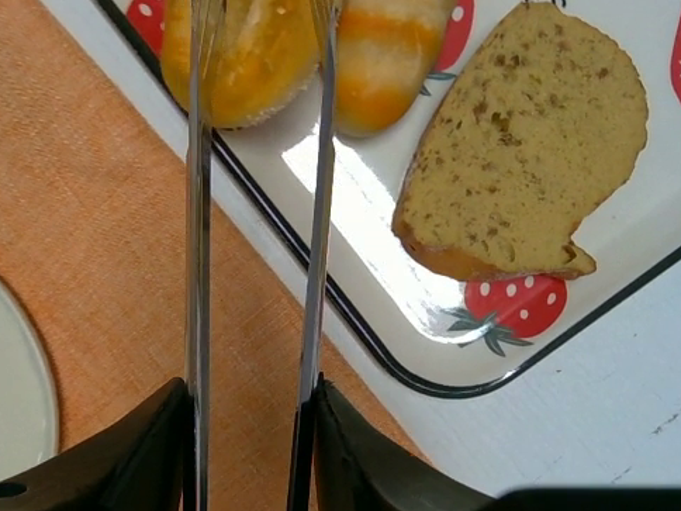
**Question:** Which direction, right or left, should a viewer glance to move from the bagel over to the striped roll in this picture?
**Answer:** right

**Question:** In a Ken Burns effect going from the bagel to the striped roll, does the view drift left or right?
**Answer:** right

